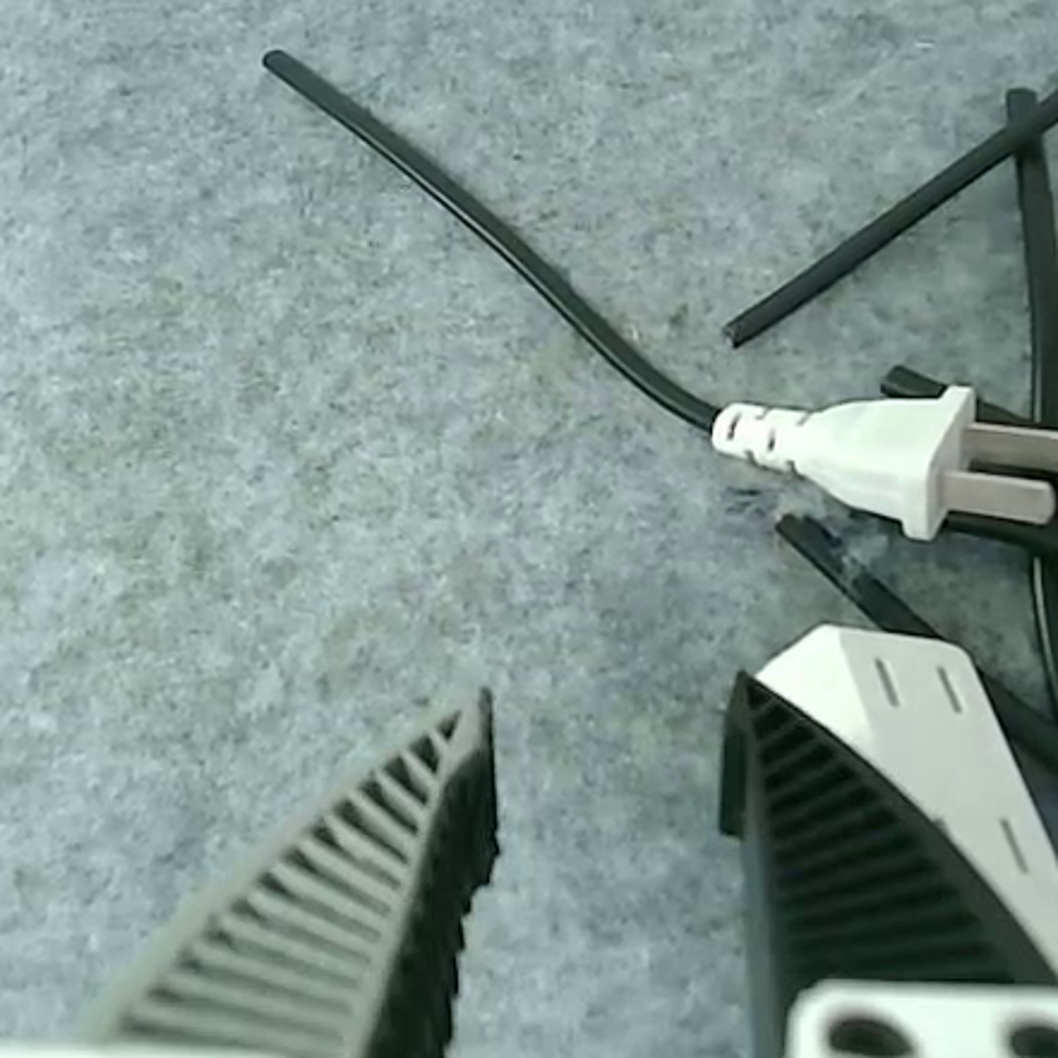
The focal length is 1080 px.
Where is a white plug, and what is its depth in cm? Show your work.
Position in the image: (891, 459)
Edges: (890, 401), (900, 523)
Apparent span = √((900 − 890)² + (523 − 401)²) = 122 px
Actual span ≈ 1.9 cm
Depth = focal length × actual span ÷ apparent span = 1080 × 1.9 ÷ 122 = 16.8 cm
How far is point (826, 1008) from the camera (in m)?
0.07
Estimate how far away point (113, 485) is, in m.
0.20
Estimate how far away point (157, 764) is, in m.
0.18
